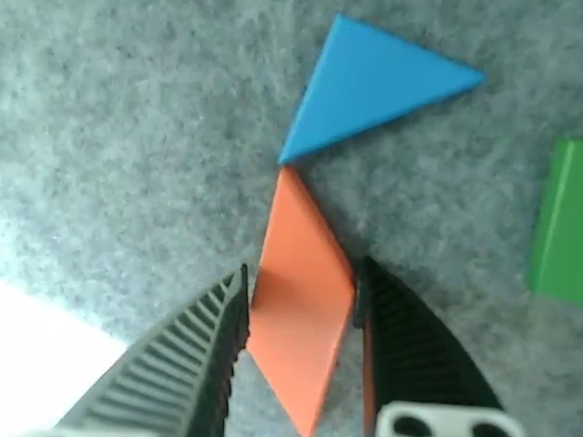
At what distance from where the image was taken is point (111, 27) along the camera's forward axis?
0.349ft

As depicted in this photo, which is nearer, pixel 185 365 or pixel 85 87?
pixel 185 365

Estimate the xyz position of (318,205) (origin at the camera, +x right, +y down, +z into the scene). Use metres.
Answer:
(0.006, -0.003, 0.111)

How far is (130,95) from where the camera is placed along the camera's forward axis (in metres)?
0.109

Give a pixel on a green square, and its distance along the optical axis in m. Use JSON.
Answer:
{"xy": [582, 227], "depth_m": 0.099}

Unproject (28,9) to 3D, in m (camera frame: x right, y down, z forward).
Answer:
(-0.061, -0.049, 0.108)

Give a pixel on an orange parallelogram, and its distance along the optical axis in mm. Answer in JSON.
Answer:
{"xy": [299, 328], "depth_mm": 119}

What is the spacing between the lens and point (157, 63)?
10.7cm

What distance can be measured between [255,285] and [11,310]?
0.074 meters

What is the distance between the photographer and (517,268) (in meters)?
0.109

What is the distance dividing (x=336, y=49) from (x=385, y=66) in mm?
11

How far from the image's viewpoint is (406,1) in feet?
0.322

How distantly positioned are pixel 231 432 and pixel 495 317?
0.082m

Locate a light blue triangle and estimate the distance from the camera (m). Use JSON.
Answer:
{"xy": [371, 82], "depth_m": 0.100}

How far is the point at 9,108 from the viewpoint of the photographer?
4.58 inches

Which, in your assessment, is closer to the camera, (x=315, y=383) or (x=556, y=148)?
(x=556, y=148)

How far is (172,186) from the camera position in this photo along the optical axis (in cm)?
11.4

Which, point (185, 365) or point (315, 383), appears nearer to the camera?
point (185, 365)

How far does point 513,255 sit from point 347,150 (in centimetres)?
4.5

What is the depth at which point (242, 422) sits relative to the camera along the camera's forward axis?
138 millimetres
